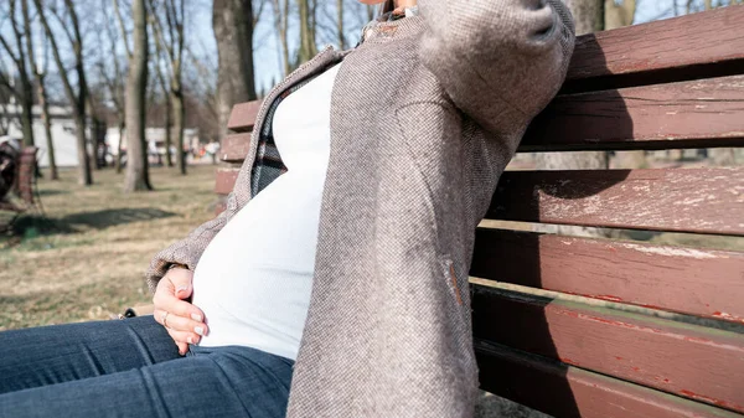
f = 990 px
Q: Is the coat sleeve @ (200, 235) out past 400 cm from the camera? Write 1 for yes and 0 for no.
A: 0
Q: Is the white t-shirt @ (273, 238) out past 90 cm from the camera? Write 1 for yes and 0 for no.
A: 1
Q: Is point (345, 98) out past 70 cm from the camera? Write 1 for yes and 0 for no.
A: 1
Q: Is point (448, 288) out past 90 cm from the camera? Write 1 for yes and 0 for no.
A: 1
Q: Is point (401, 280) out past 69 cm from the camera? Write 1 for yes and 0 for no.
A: 1
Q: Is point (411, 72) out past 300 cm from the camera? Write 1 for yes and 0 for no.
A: 0
